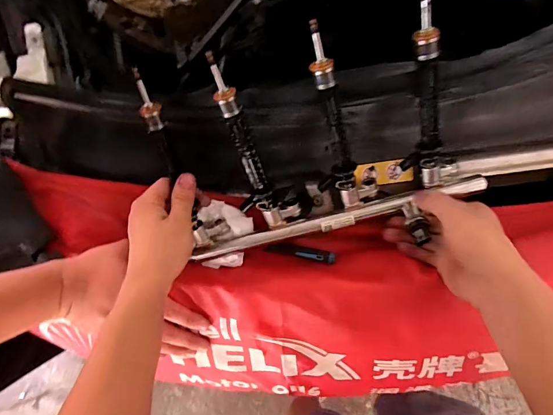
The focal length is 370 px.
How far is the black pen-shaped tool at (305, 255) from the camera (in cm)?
45.0
